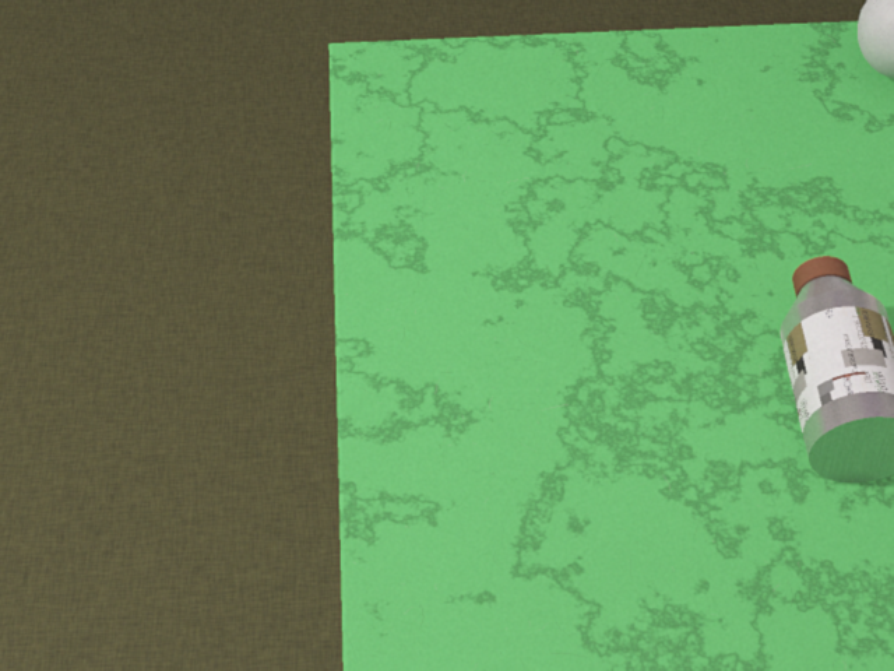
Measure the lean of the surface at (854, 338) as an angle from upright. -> 86°.
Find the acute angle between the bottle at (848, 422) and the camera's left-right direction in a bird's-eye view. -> 89°.
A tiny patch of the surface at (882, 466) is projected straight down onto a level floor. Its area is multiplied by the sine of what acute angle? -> 0°.
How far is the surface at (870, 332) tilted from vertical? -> 73°.
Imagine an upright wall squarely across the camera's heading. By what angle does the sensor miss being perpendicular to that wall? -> 41°.
